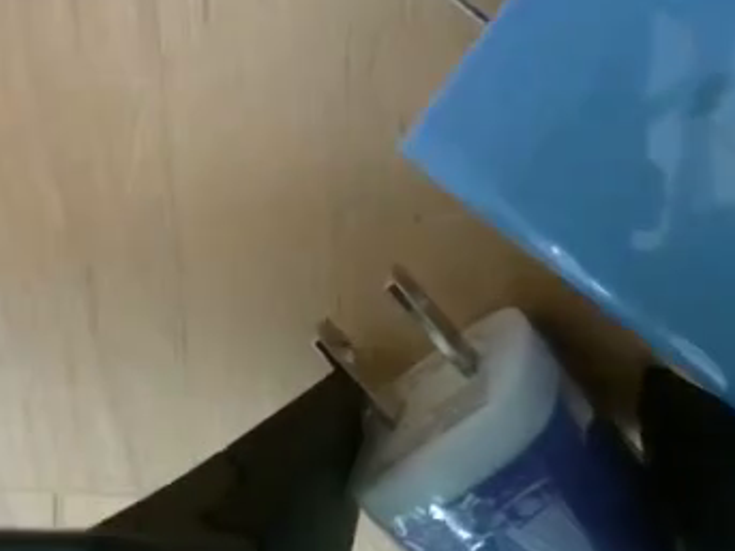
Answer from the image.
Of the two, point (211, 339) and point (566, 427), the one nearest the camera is point (566, 427).
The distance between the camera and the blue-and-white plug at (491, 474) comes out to 7.8cm.
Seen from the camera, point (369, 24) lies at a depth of 9.3cm.
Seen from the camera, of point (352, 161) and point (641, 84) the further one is point (352, 161).
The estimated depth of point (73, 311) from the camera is 11.2cm.
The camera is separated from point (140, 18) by 9.7cm.
